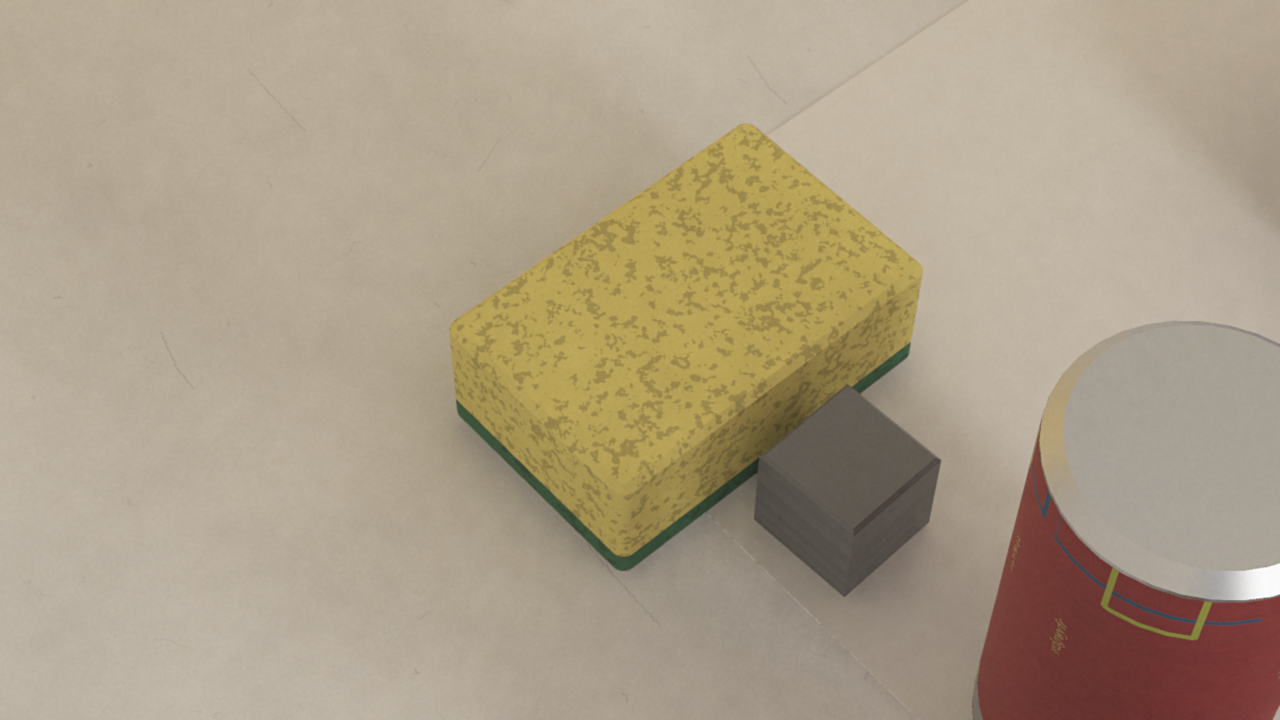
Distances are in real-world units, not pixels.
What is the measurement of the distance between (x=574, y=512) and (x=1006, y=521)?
10.9 cm

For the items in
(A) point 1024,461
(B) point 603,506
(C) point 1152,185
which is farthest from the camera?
(C) point 1152,185

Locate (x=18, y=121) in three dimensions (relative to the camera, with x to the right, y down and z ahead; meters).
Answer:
(-0.175, -0.067, 0.684)

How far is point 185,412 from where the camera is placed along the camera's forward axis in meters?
0.627

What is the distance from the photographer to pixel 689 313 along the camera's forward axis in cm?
59.8

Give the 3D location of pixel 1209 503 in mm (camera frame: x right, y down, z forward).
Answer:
(110, 28, 468)

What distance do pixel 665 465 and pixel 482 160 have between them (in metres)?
0.140

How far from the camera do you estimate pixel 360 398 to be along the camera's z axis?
2.066 feet

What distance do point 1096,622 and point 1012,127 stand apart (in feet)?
0.766

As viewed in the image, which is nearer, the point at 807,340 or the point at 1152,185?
the point at 807,340

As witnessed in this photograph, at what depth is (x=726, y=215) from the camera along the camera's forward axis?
2.021ft

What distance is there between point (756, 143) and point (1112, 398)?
0.567 feet

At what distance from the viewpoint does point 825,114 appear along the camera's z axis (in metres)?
0.686

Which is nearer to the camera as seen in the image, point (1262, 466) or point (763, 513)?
point (1262, 466)

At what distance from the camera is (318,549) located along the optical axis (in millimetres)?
603

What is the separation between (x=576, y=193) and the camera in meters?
0.670

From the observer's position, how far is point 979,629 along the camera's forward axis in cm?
59.1
